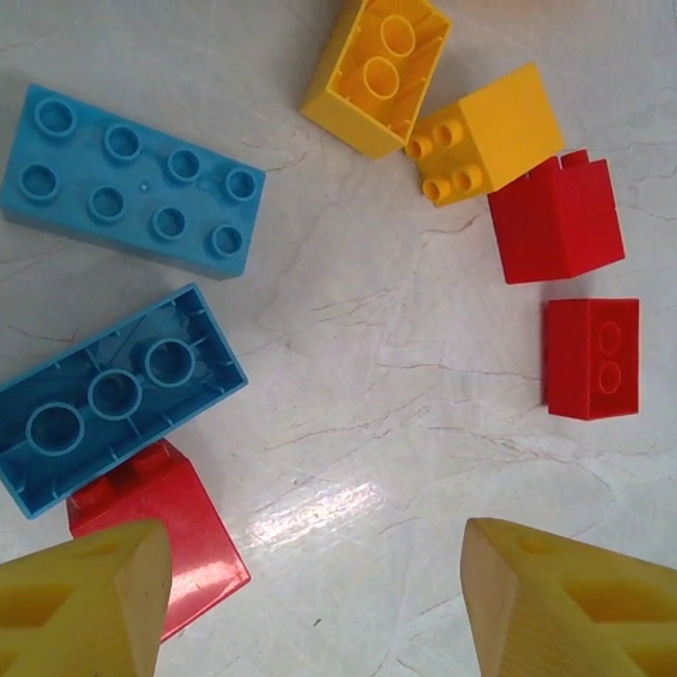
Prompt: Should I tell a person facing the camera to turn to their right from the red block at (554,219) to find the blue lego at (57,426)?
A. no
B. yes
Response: B

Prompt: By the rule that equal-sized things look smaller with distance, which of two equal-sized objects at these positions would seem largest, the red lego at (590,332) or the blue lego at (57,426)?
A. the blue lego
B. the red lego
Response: A

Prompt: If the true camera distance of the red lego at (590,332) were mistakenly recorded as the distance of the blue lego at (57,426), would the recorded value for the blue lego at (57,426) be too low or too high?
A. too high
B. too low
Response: A

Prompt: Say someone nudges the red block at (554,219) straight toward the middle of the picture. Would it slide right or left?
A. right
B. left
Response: B

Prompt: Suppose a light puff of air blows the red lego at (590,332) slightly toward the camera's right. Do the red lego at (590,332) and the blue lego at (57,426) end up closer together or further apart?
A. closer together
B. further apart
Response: B

